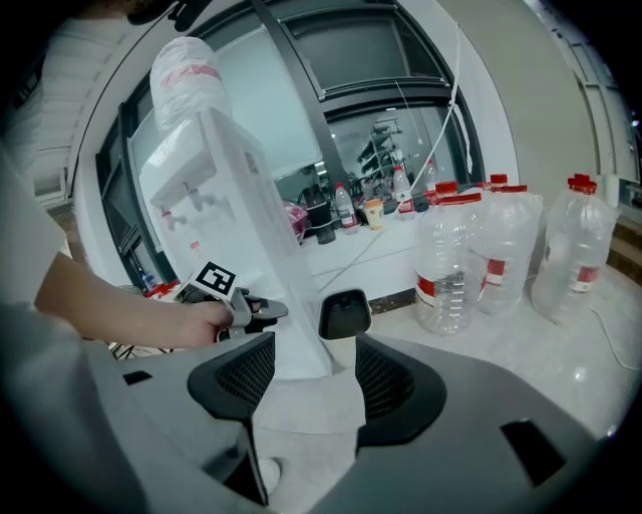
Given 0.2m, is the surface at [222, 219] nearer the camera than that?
no

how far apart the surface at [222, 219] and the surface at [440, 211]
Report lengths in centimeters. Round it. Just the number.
55

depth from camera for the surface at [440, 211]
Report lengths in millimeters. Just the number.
341

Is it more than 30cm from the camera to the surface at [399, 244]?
yes

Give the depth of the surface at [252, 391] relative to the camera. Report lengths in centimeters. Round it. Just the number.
8

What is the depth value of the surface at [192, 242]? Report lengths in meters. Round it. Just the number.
0.32

